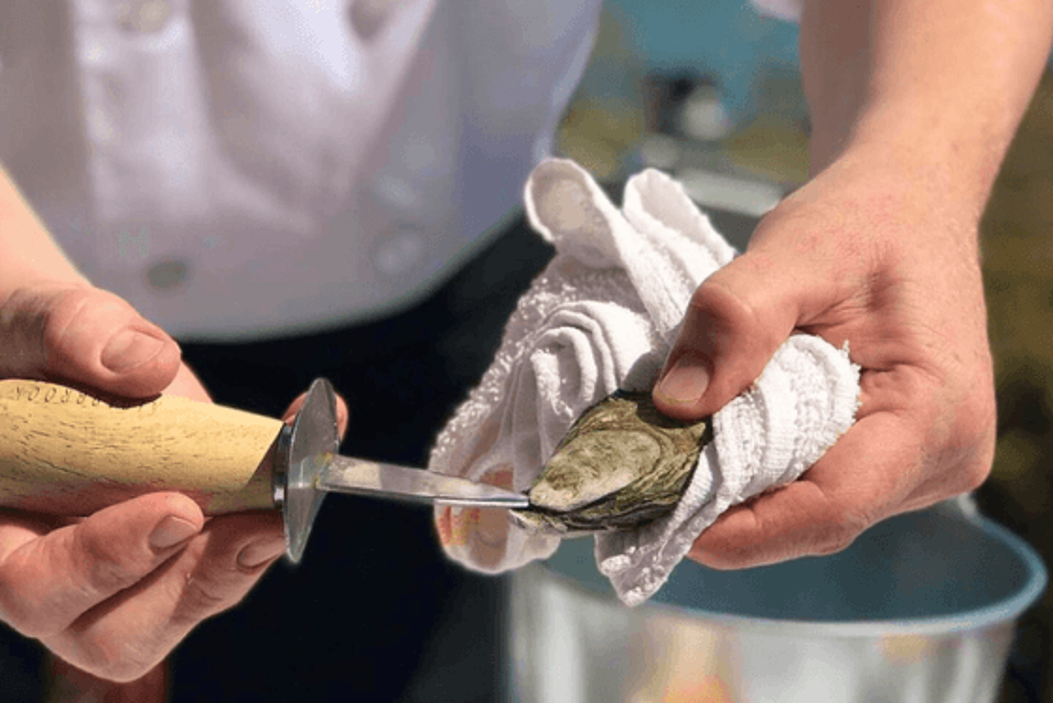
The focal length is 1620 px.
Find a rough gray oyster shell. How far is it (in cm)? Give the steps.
Location: (615, 468)
Endpoints: (518, 523), (706, 421)
Size in the image = √((706 − 518)² + (523 − 421)²) = 214 px
Real size ≈ 6.8 cm
Depth = focal length × real size / size in the image = 1620 × 6.8 / 214 = 51.5 cm
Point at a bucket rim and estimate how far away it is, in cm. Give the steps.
Location: (862, 628)
Endpoints: (538, 568), (1042, 591)
Size in the image = √((1042 − 538)² + (591 − 568)²) = 505 px
Real size ≈ 22.7 cm
Depth = focal length × real size / size in the image = 1620 × 22.7 / 505 = 72.8 cm
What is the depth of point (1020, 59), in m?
0.652
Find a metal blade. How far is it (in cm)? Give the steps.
Location: (410, 484)
Endpoints: (320, 472), (529, 502)
Size in the image = √((529 − 320)² + (502 − 472)²) = 211 px
Real size ≈ 6.7 cm
Depth = focal length × real size / size in the image = 1620 × 6.7 / 211 = 51.4 cm
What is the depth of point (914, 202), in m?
0.592
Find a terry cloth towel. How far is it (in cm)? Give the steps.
Location: (613, 352)
Endpoints: (598, 566), (677, 187)
Size in the image = √((677 − 598)² + (566 − 187)²) = 387 px
Real size ≈ 13.5 cm
Depth = focal length × real size / size in the image = 1620 × 13.5 / 387 = 56.5 cm
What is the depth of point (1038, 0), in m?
0.660
